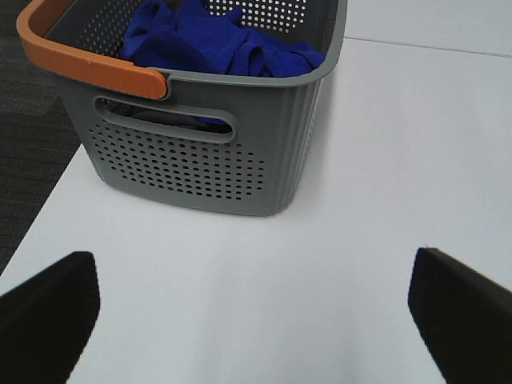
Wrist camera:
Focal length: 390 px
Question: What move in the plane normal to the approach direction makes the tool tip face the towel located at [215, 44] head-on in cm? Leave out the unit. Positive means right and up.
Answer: [-4.1, 5.0]

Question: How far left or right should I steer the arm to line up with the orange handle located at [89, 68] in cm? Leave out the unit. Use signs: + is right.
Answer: -11.8

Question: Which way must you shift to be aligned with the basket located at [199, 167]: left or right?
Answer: left

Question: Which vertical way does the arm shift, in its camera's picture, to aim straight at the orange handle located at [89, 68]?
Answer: up

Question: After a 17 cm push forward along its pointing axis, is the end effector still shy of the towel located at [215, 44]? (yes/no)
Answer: Yes.

